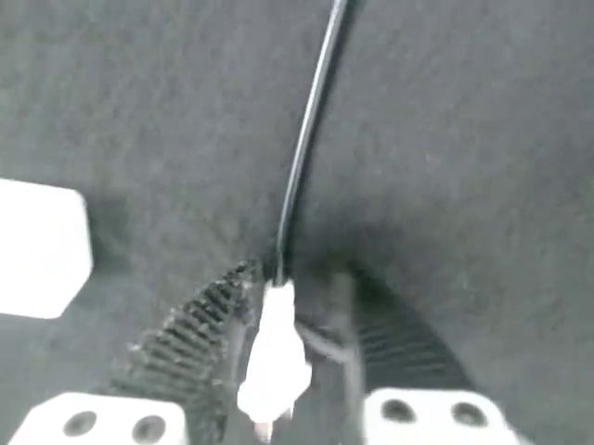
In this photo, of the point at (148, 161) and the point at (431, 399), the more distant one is the point at (148, 161).
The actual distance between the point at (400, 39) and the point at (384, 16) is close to 0.006 m.
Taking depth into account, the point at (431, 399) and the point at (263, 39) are 0.087 m apart.
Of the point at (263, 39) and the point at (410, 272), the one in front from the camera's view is the point at (263, 39).
